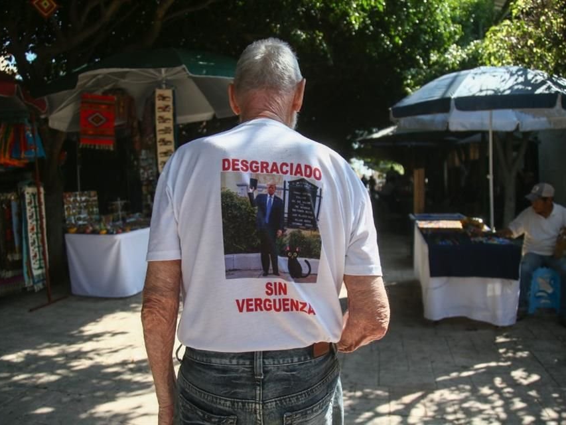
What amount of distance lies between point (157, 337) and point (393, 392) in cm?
279

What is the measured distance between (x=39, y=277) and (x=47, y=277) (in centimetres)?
18

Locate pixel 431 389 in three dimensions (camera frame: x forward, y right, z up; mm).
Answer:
(4014, 1089, -1297)

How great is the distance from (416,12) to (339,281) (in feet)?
32.6

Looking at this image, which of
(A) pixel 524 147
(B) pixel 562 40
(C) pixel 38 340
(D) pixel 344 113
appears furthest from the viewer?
(D) pixel 344 113

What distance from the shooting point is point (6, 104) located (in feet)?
22.4

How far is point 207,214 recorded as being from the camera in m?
1.52

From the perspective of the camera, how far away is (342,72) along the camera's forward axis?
12760 millimetres

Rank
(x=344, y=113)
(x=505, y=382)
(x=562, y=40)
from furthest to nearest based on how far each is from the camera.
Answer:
(x=344, y=113), (x=562, y=40), (x=505, y=382)

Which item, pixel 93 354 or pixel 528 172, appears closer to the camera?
pixel 93 354

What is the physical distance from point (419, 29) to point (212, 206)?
1124 centimetres

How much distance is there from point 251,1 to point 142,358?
18.4ft

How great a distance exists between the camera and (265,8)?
27.5 feet

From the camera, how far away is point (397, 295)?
6.92m

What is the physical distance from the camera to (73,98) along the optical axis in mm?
6827

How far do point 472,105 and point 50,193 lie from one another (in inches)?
217

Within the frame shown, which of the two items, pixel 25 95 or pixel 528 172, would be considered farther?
pixel 528 172

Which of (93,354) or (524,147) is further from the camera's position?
(524,147)

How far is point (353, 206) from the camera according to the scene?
5.36 ft

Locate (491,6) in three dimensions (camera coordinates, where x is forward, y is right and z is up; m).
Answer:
(17.89, 6.79, 6.71)

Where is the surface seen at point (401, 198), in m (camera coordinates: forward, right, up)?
(16.54, 3.57, 0.41)

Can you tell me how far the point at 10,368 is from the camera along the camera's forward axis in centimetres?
442

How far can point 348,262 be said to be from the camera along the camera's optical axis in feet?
5.39
